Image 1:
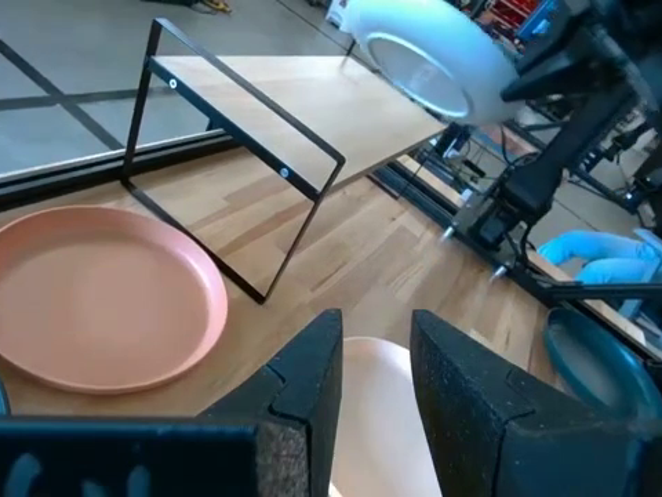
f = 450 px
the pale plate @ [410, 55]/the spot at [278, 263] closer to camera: pale plate @ [410, 55]
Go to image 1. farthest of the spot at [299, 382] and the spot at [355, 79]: spot at [355, 79]
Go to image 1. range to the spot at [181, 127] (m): 2.117
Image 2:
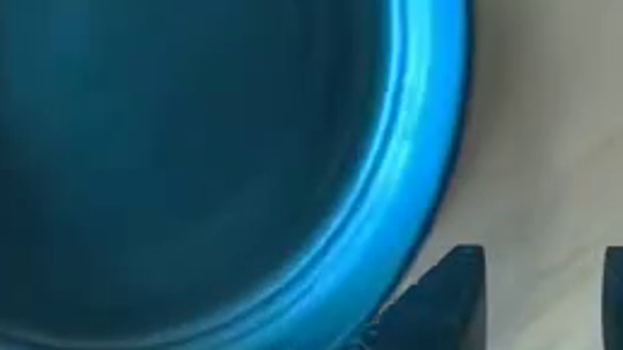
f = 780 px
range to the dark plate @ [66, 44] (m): 0.200
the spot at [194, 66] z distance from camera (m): 0.192
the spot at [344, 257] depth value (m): 0.184
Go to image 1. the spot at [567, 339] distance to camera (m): 0.674
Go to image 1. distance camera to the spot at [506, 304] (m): 0.681
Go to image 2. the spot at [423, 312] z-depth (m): 0.081
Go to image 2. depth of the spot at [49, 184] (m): 0.207
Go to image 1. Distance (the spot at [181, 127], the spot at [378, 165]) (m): 1.881
